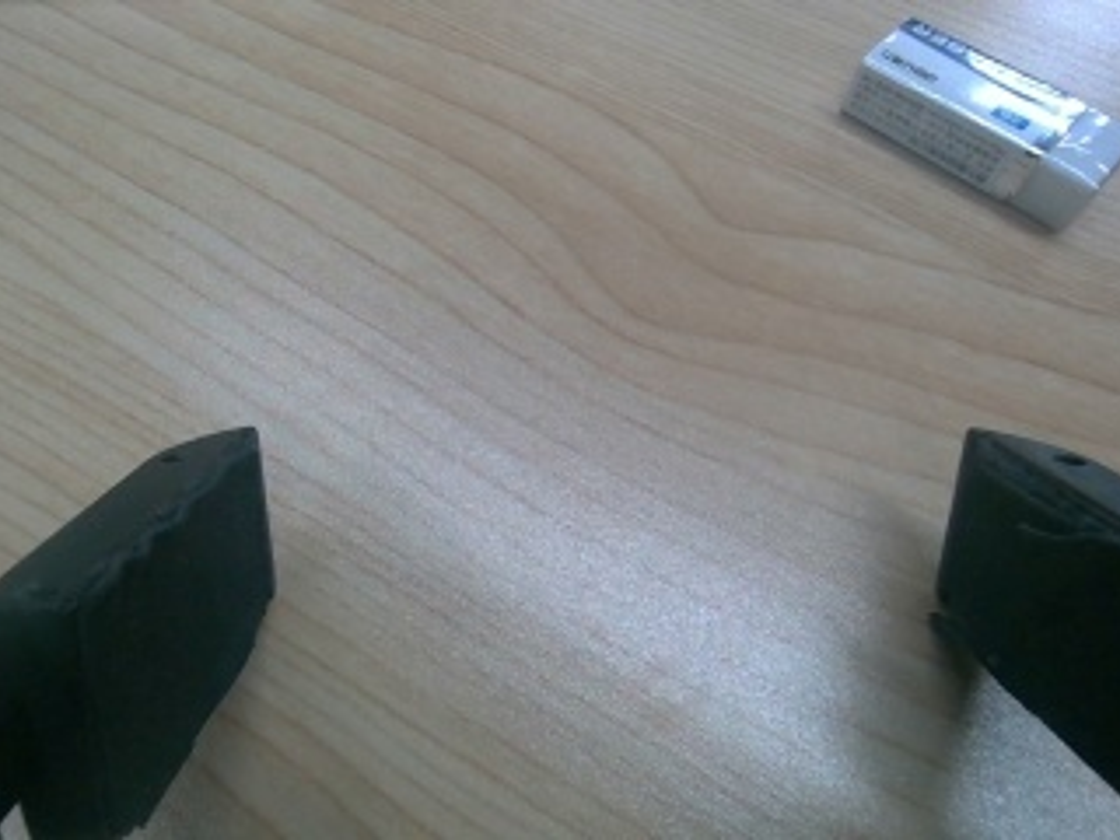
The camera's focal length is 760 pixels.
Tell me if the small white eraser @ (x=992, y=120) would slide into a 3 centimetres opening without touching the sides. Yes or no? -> Yes.
